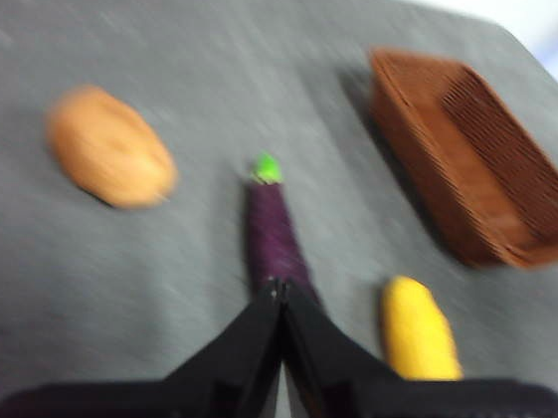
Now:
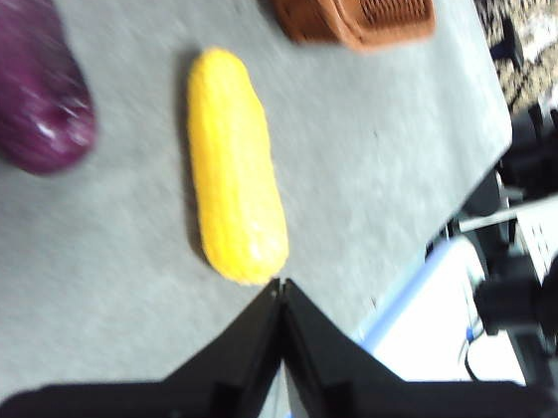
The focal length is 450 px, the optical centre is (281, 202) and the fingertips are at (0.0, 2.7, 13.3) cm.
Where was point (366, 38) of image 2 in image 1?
[529, 257]
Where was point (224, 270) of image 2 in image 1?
out of view
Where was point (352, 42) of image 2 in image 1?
[518, 262]
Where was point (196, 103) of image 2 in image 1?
[388, 314]
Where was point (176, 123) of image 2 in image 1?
[376, 331]
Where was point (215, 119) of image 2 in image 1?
[402, 326]
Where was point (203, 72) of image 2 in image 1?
[394, 294]
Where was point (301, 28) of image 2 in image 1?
[473, 257]
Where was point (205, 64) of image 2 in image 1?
[396, 288]
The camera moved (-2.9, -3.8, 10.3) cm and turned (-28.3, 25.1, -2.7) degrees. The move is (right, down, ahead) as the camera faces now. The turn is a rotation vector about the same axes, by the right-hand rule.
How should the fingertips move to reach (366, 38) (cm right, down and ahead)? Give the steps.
Same point in image 1: (529, 257)
Lens distortion: small
Without the rotation = (529, 257) rotated by (28.3, -25.1, 2.7) degrees = (317, 37)
Shift in x = 317 - 366 = -49 px
Pixels from centre = 317 - 281 = 36 px
Depth = (focal length * move right - pixels from centre * move ahead) / shift = (450 * (-2.9) - 36 * 10.3) / (-49) = (-1305 - 370.8) / (-49) = -1675.8 / (-49) = 34.2 cm
Right of the camera = (x - centre x) * depth / focal length = (366 - 281) * 34.2 / 450 = 6.5 cm
Down from the camera = (y - centre y) * depth / focal length = (38 - 202) * 34.2 / 450 = -12.5 cm
From the fingertips = (right, down, depth) - fingertips = (6.5, -12.5, 34.2) - (0.0, 2.7, 13.3) = (6.5, -15.2, 20.9) cm
Would the fingertips close on that exact spot? no
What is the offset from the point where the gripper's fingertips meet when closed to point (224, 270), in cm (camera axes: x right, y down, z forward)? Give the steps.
Same point in image 1: out of view, so can't triangulate
Estimated depth ~ 23.7 cm
Right of the camera = (x - centre x) * depth / focal length = (224 - 281) * 23.7 / 450 = -3.0 cm
Down from the camera = (y - centre y) * depth / focal length = (270 - 202) * 23.7 / 450 = 3.6 cm
From the fingertips = (right, down, depth) - fingertips = (-3.0, 3.6, 23.7) - (0.0, 2.7, 13.3) = (-3.0, 0.9, 10.4) cm
Would the fingertips close on that exact spot? no
